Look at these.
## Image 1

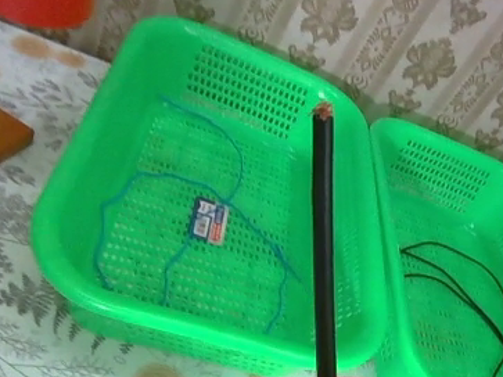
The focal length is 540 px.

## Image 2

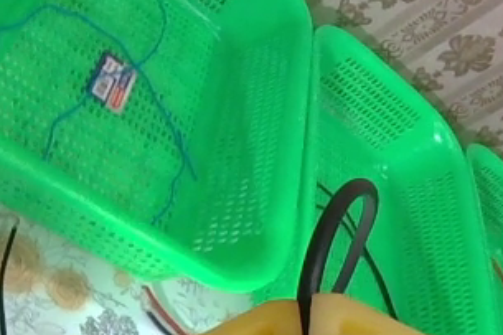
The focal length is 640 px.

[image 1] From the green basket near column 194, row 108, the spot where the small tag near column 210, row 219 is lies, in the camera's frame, 3.8 centimetres to the right, 12.8 centimetres down and 9.7 centimetres back.
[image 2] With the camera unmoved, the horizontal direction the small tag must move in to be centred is right.
